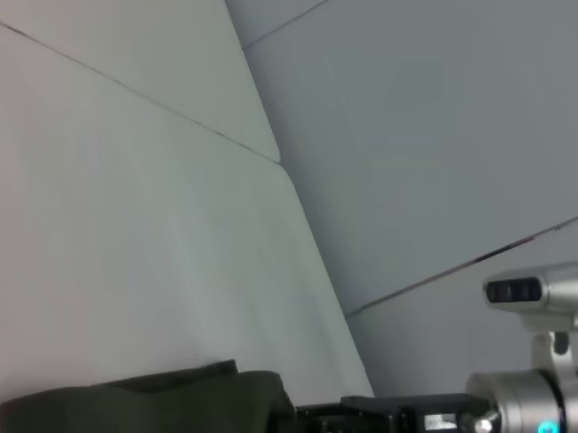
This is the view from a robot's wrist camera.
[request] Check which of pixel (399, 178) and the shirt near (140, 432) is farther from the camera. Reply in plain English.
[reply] Depth comparison of pixel (399, 178) and the shirt near (140, 432): the farther is pixel (399, 178).
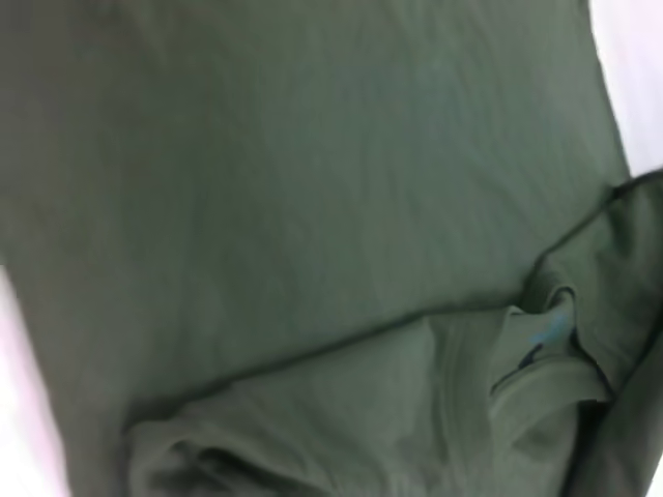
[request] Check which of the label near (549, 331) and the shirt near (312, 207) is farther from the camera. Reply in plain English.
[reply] Depth comparison of the label near (549, 331) and the shirt near (312, 207): the farther is the label.
